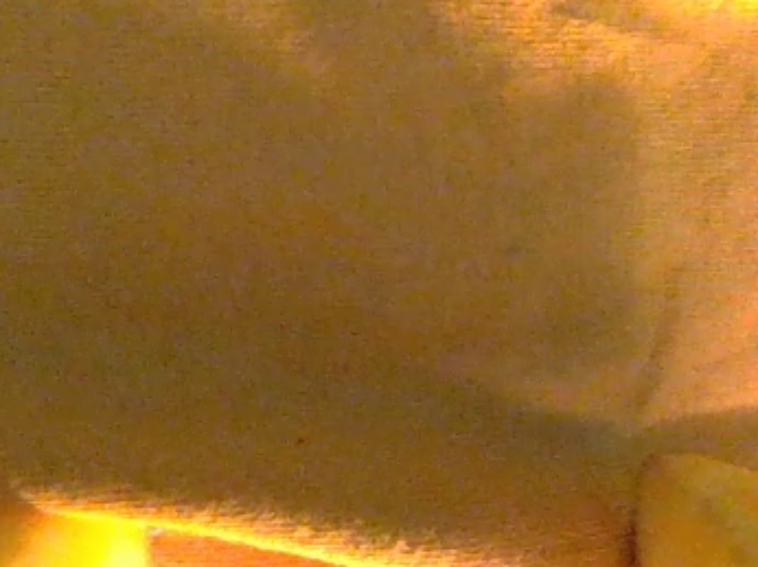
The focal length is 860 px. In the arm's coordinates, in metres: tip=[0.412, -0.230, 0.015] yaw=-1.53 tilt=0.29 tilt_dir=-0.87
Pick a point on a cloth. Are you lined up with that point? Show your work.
Cloth: at (292, 114)
Where the gripper would land: (379, 497)
Error right in the picture ≈ -0.008 m
Error up in the picture ≈ 0.043 m
Picture right, in the arm's axes = (cos(yaw), sin(yaw)) = (cos(-1.53), sin(-1.53)) = (0.041, -0.999)
Picture up, in the arm's axes = (-sin(yaw), cos(yaw)) = (0.999, 0.041)
Move = error right × picture right + error up × picture up = -0.008 × (0.041, -0.999) + 0.043 × (0.999, 0.041) = (0.043, 0.010) m
New position = tip + move = (0.412, -0.230) + (0.043, 0.010) = (0.455, -0.220) m
Length of the move = √(0.043² + 0.010²) = 0.044 m
Lined up (within 0.02 m)? 0.044 ≥ 0.02, so no
